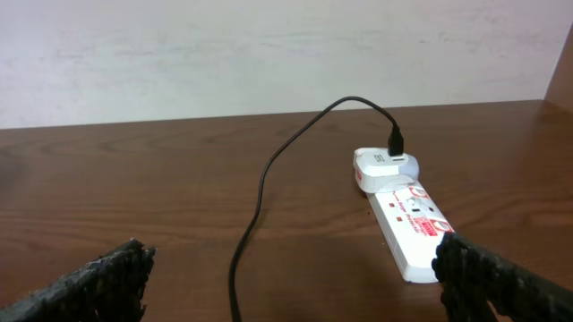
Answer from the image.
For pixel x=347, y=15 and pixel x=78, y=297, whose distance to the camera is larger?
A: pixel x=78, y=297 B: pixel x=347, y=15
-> B
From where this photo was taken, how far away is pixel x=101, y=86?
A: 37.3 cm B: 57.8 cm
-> B
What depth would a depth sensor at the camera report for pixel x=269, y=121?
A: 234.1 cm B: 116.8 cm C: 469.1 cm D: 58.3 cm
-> D
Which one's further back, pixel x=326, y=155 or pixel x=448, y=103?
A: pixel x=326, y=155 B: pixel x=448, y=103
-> B
